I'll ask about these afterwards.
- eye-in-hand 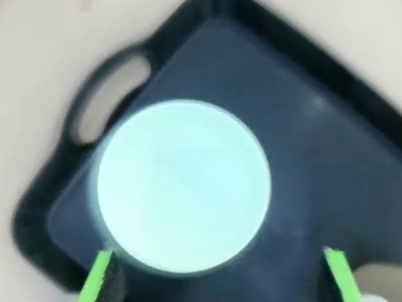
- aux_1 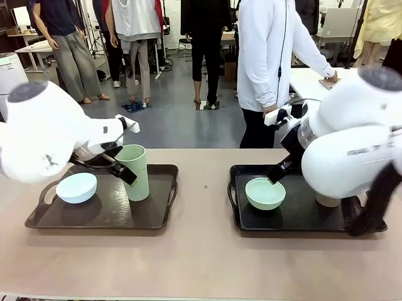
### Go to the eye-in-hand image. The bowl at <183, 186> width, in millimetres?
116 mm

